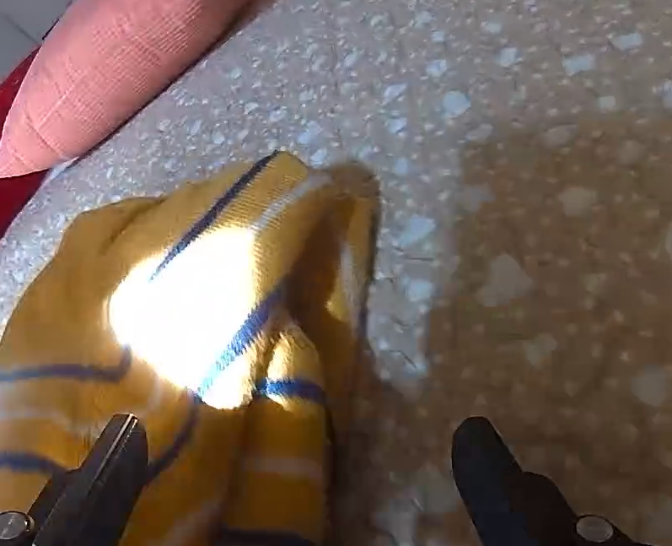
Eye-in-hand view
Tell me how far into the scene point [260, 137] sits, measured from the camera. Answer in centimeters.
About 30.6 centimetres.

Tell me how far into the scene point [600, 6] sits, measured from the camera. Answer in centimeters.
About 18.2 centimetres.

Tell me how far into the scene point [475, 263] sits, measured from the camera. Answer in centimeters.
About 15.6 centimetres.

